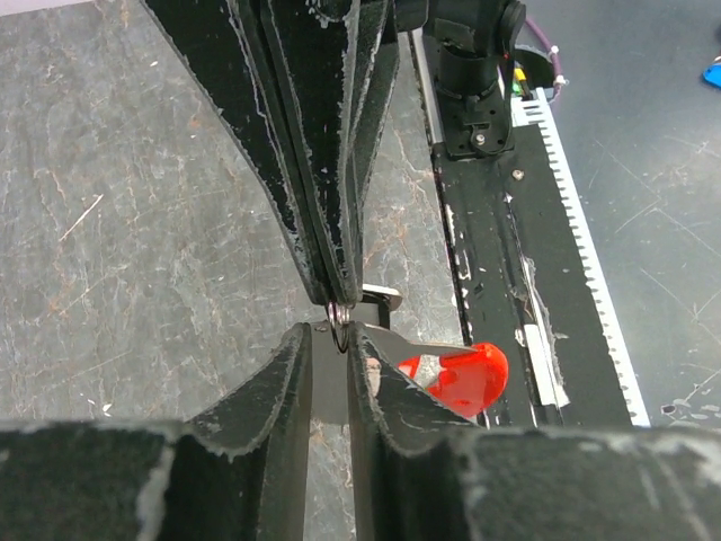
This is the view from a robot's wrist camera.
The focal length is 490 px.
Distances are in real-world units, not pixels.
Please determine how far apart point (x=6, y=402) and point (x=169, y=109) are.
Roughly 365 millimetres.
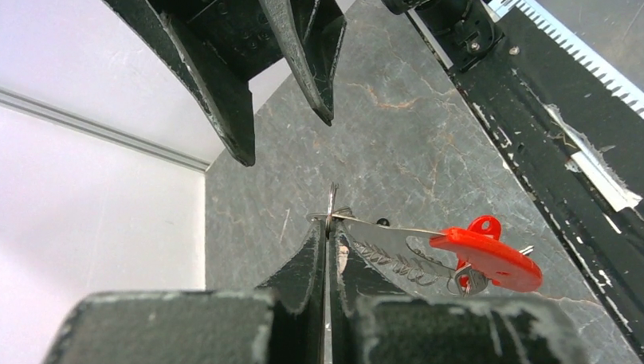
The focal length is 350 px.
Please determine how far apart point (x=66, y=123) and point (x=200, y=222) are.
Roughly 398 millimetres.
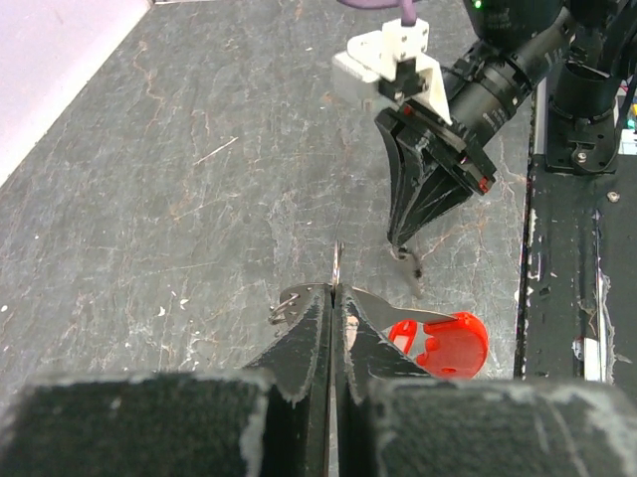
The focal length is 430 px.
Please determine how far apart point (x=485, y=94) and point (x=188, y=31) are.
Roughly 648 millimetres.
